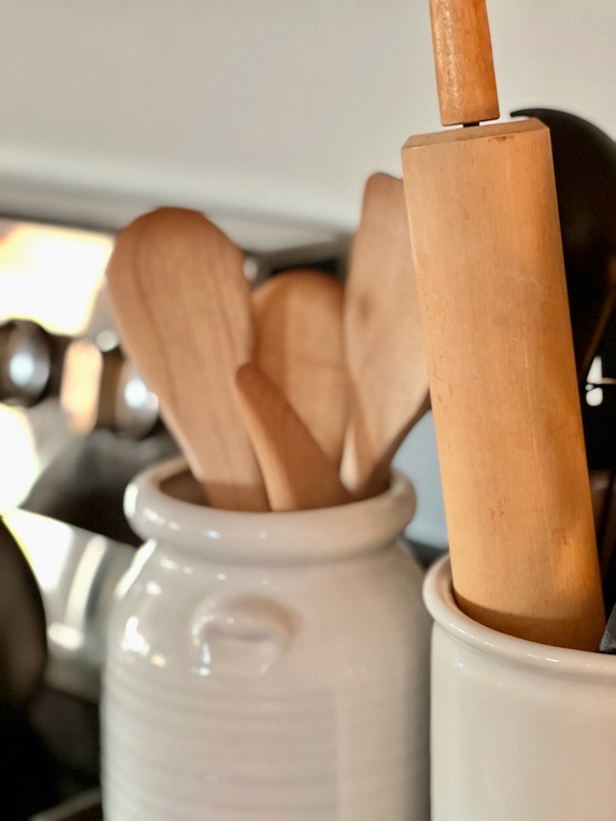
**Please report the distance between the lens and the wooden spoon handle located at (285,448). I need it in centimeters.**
Somewhere near 65.9 centimeters.

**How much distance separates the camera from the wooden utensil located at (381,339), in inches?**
Its depth is about 26.6 inches.

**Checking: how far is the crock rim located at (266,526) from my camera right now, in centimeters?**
It's 65.3 centimeters away.

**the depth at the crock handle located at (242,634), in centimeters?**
Close to 64.8 centimeters.

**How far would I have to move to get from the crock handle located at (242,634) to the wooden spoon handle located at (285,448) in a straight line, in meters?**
roughly 0.085 meters

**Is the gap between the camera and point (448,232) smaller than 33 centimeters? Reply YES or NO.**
NO

